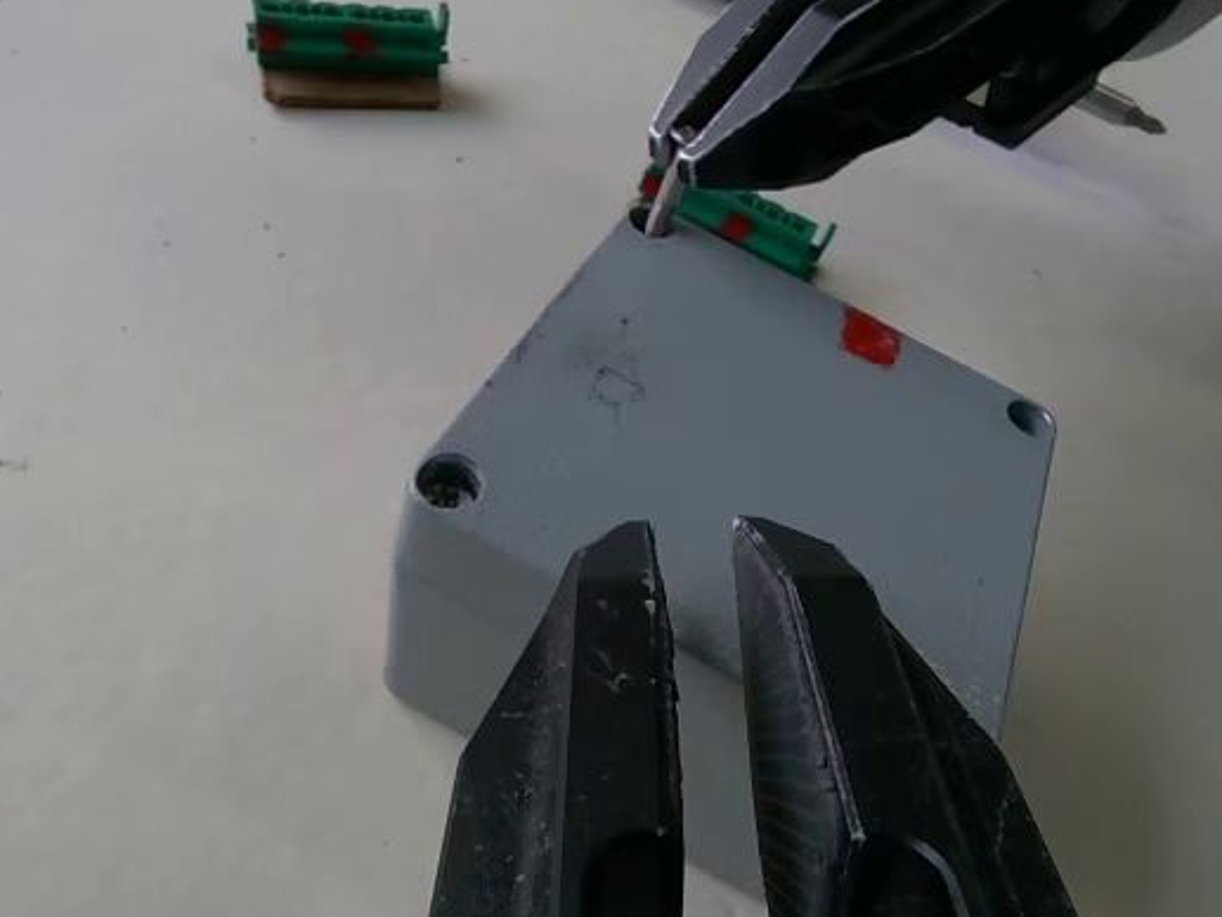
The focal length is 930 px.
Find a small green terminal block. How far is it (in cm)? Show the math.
Pixel: (327, 38)
Edge pixels: (249, 33), (444, 43)
Apparent size = sqrt((444 - 249)**2 + (43 - 33)**2) = 195 px
Physical size ~ 4.7 cm
Depth = focal length * physical size / apparent size = 930 * 4.7 / 195 = 22.4 cm
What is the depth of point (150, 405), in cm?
17.2
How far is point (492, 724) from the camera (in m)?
0.070
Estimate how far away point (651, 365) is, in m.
0.135
